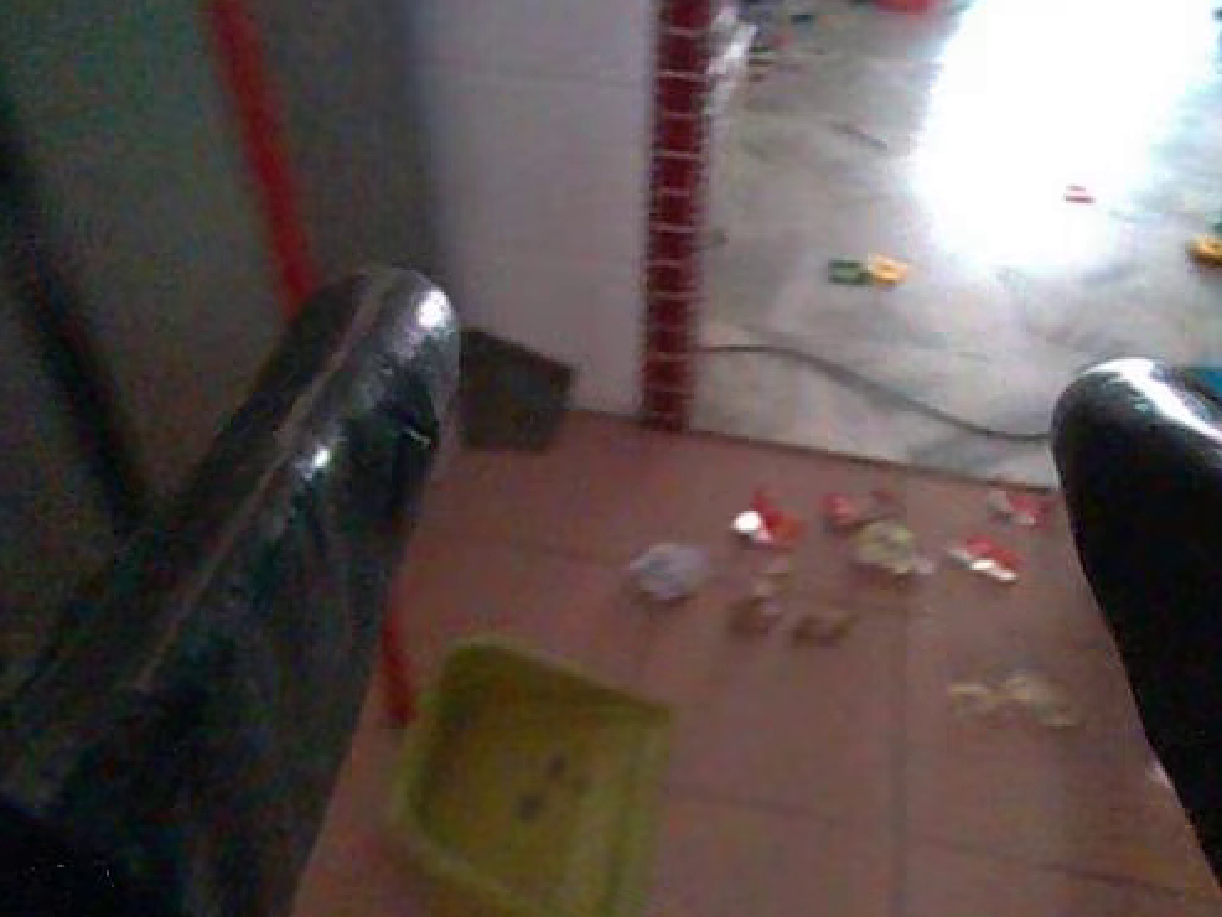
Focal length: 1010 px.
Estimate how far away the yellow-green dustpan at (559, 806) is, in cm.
90.3
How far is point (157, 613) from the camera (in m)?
0.059
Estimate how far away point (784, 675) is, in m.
1.061
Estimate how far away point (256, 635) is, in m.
0.062
